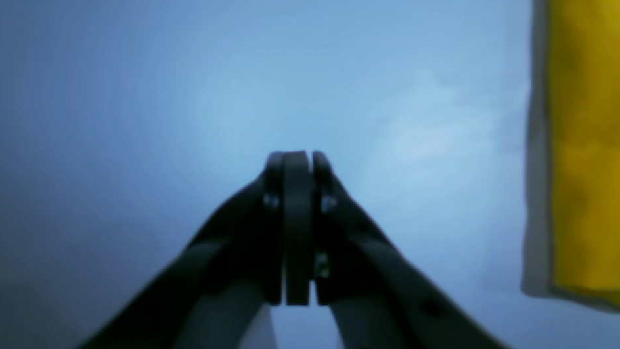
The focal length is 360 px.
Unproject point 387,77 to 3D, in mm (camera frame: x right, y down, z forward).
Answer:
(44, -55, 206)

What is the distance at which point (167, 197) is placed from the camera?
0.208 meters

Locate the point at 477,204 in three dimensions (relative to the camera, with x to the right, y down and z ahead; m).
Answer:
(0.087, 0.016, 0.191)

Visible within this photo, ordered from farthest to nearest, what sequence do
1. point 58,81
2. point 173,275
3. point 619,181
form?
1. point 58,81
2. point 619,181
3. point 173,275

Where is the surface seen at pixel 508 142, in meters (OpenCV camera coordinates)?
(0.105, -0.017, 0.194)

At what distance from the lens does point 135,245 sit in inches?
8.10

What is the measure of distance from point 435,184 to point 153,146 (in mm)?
166

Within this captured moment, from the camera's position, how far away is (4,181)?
222 mm

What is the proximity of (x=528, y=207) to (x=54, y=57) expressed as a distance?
0.999 feet

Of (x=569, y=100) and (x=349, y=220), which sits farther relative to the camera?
(x=569, y=100)

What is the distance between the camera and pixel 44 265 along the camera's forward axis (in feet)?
0.689

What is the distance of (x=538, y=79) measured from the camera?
19.9cm

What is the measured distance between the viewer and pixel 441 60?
0.205m

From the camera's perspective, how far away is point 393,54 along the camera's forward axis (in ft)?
0.684

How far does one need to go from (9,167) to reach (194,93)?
13.3 cm

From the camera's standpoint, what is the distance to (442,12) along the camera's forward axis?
210mm

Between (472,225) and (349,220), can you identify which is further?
(472,225)

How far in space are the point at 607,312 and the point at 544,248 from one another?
4.1 centimetres

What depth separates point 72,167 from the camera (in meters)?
0.218

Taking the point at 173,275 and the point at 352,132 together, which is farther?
the point at 352,132

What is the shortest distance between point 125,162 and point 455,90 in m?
0.198

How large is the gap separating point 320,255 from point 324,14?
170 mm

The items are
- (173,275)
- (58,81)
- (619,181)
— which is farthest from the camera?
(58,81)
